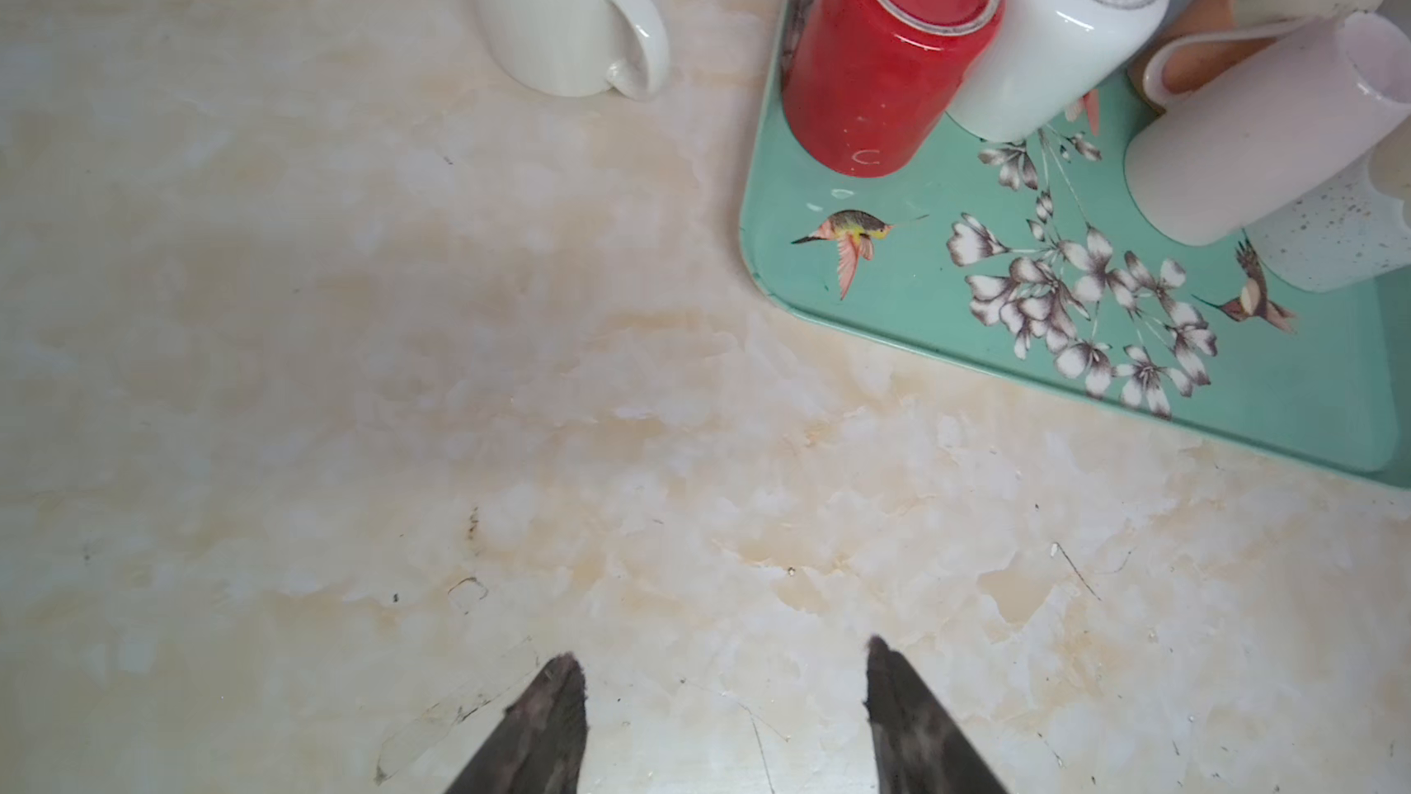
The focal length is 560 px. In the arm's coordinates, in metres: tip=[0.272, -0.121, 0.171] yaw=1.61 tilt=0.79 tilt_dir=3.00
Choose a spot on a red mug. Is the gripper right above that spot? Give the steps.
Red mug: at (906, 16)
Where the gripper would land: (654, 617)
Offset right in the image ≈ 0.093 m
Offset up in the image ≈ 0.229 m
Image right, in the arm's axes = (cos(yaw), sin(yaw)) = (cos(1.61), sin(1.61)) = (-0.039, 0.999)
Image up, in the arm's axes = (-sin(yaw), cos(yaw)) = (-0.999, -0.039)
Move = offset right × image right + offset up × image up = 0.093 × (-0.039, 0.999) + 0.229 × (-0.999, -0.039) = (-0.232, 0.084) m
Goal = tip + move = (0.272, -0.121) + (-0.232, 0.084) = (0.040, -0.037) m
Length of the move = √((-0.232)² + 0.084²) = 0.247 m
Lined up (within 0.02 m)? 0.247 ≥ 0.02, so no
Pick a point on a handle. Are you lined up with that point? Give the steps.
Handle: at (637, 84)
Where the gripper would land: (654, 617)
Offset right in the image ≈ -0.018 m
Offset up in the image ≈ 0.237 m
Image right, in the arm's axes = (cos(yaw), sin(yaw)) = (cos(1.61), sin(1.61)) = (-0.039, 0.999)
Image up, in the arm's axes = (-sin(yaw), cos(yaw)) = (-0.999, -0.039)
Move = offset right × image right + offset up × image up = -0.018 × (-0.039, 0.999) + 0.237 × (-0.999, -0.039) = (-0.236, -0.027) m
Goal = tip + move = (0.272, -0.121) + (-0.236, -0.027) = (0.036, -0.148) m
Length of the move = √((-0.236)² + (-0.027)²) = 0.238 m
Lined up (within 0.02 m)? 0.238 ≥ 0.02, so no
